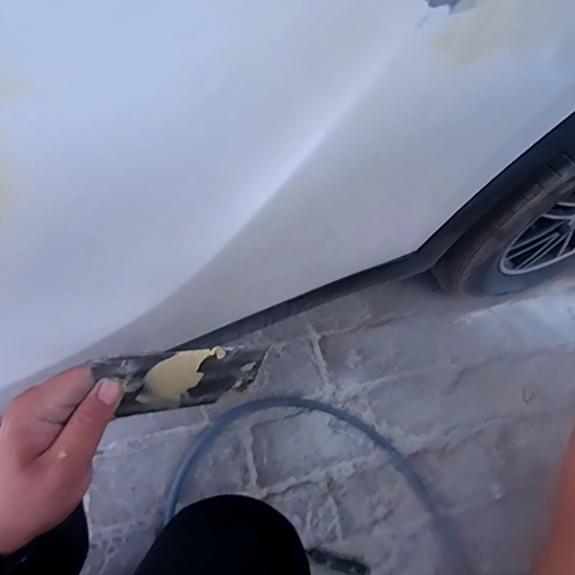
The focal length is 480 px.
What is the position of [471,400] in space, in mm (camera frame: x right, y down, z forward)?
(382, 234, 961)

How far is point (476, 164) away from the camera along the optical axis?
0.50 m

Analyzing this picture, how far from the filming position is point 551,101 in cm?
43.5

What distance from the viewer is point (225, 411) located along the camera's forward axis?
0.93 m

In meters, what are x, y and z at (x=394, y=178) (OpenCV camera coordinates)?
(0.110, -0.112, 0.483)

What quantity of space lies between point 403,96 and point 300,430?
27.43 inches

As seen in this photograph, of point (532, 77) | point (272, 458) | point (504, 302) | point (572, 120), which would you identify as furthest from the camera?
point (504, 302)

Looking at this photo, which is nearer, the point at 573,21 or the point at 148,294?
the point at 573,21

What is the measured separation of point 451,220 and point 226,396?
55.7 centimetres

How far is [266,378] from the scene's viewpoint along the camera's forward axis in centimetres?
96.0

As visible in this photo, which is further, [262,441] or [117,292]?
[262,441]

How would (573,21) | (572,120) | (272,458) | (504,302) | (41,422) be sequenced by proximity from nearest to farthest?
(41,422), (573,21), (572,120), (272,458), (504,302)

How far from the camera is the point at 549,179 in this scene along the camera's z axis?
2.043ft

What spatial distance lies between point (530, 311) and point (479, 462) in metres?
0.36

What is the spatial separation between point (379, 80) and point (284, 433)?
2.349 ft

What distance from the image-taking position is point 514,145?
477 millimetres

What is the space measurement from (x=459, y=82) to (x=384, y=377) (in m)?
0.68

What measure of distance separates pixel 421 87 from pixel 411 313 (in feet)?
2.27

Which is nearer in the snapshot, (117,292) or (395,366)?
(117,292)

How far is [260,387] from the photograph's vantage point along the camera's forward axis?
3.120ft

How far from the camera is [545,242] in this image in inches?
34.08

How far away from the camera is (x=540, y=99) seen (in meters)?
0.43

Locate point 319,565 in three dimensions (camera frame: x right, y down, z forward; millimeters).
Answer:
(56, 488, 827)
